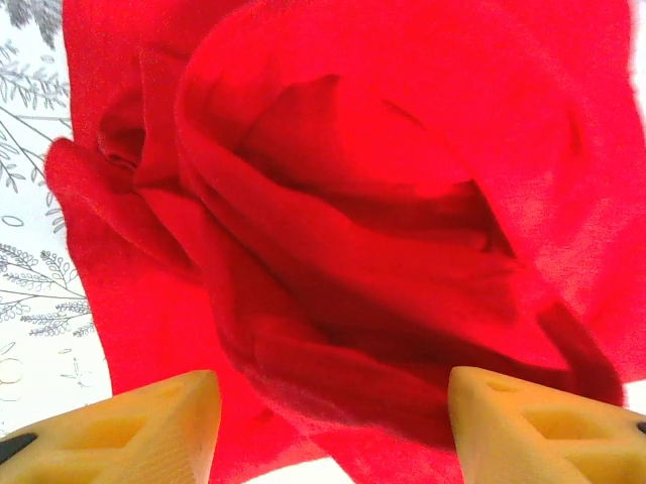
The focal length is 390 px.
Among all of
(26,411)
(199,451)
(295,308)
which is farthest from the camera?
(26,411)

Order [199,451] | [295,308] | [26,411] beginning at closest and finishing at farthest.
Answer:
[199,451] < [295,308] < [26,411]

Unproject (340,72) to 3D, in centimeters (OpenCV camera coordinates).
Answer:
(0.5, -6.1, 14.1)

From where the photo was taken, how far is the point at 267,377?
11.1 centimetres

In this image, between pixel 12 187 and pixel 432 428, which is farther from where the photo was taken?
pixel 12 187

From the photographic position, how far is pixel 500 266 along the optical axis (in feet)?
0.42

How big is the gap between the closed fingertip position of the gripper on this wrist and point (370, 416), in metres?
0.02

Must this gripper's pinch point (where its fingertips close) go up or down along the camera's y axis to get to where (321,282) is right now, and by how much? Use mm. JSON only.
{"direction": "up", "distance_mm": 21}

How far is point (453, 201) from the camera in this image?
0.16 m

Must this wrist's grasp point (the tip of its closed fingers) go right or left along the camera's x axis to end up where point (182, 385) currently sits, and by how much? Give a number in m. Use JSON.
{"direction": "left", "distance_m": 0.032}

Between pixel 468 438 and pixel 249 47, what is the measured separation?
0.423 ft

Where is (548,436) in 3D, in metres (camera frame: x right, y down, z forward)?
(0.041, 0.036, 0.072)

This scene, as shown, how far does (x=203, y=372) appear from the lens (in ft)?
0.29

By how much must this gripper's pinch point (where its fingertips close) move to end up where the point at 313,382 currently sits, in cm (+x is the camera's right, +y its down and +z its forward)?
(-0.5, 0.4, 1.4)

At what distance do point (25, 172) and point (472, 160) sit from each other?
7.23 inches

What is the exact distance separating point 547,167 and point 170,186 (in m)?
0.14

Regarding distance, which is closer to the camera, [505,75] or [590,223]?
[505,75]

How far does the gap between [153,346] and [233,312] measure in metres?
0.07

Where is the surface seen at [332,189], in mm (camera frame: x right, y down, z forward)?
(2, -21, 153)

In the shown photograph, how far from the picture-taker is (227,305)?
12.3 centimetres

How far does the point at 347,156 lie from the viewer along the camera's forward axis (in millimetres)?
149

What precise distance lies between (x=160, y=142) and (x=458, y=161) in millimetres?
113

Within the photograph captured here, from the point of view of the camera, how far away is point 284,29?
5.09 inches

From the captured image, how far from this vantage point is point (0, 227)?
0.16 metres

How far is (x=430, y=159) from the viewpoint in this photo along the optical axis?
0.499 ft

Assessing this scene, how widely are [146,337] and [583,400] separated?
6.07 inches

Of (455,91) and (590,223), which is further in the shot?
(590,223)
